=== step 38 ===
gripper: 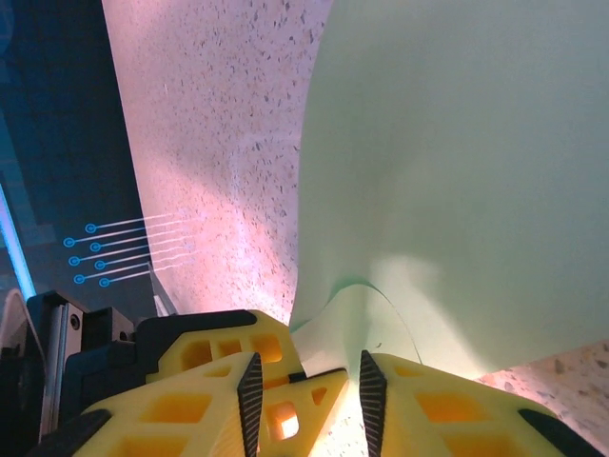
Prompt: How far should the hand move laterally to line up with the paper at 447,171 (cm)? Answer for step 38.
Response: 3.5 to the right

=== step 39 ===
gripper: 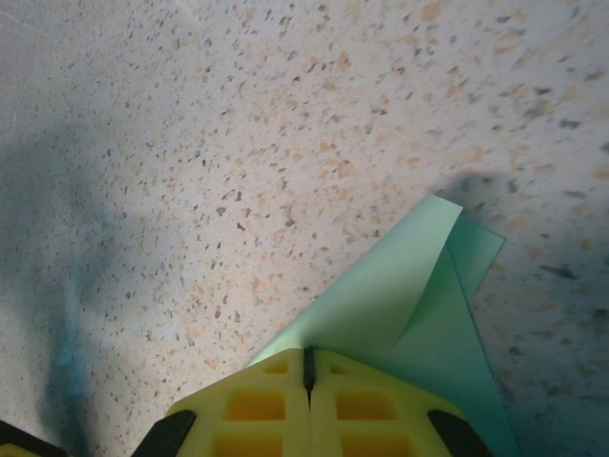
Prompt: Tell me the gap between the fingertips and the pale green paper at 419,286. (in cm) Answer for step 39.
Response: 3.5

